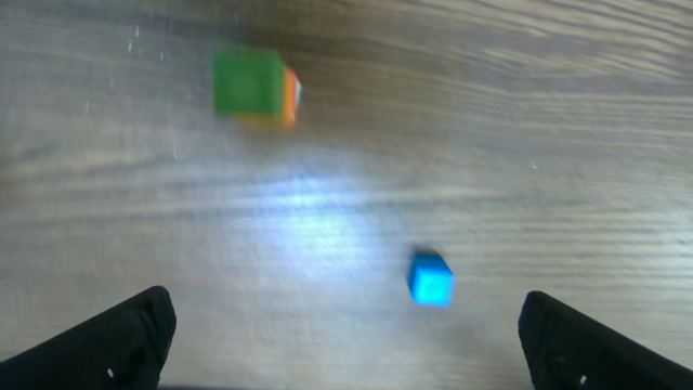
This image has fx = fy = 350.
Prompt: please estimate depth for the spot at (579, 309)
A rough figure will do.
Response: Estimated at 30 cm.

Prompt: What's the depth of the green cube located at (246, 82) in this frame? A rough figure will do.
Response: Close to 13 cm.

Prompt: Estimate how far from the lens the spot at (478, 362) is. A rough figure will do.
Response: 31 cm or so.

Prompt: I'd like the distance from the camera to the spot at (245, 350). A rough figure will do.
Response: Estimated at 30 cm.

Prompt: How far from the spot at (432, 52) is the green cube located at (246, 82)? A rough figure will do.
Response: The distance is about 15 cm.

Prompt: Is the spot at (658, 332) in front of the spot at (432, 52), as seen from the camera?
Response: No

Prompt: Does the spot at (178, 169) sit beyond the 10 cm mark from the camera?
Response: Yes

